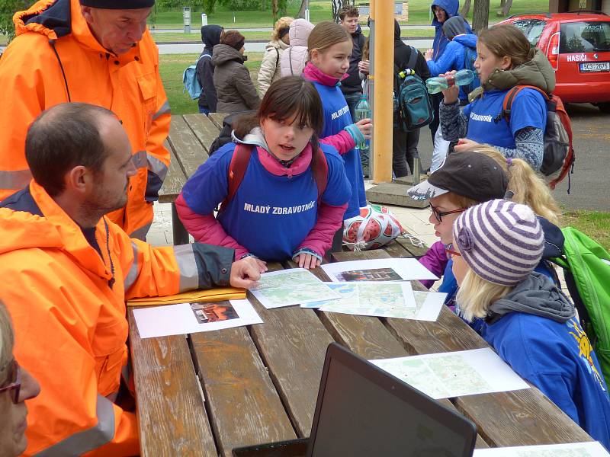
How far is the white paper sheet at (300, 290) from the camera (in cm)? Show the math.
Opposite edges: (250, 289), (339, 297)
Actual span: about 37.3 cm
Span in pixels = sqrt((339 - 250)^2 + (297 - 289)^2) = 89 px
Focal length: about 730 px
Distance from the camera = focal length * actual span / span in pixels = 730 * 37.3 / 89 = 305.9 cm
